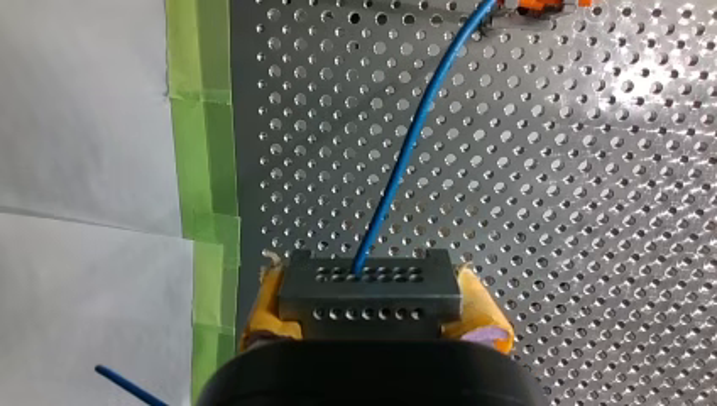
Is point (411, 164) nearer to the camera than point (169, 293), or the other way round?
point (411, 164)
Determine whether point (354, 244) is positioned at a distance of less than 30 inches from the camera. Write 1 for yes and 0 for no.
1
Depth of point (34, 29) from the viewer?
about 15.9 inches
How far off is point (680, 374) from whoever took this picture?
about 17.0 inches
For this image, determine the depth of point (457, 90).
about 15.0 inches
What is the distance between point (411, 164) and point (445, 190), measured point to point?
about 1.3 inches
How far from the camera would you say point (445, 190) is?
about 16.0 inches
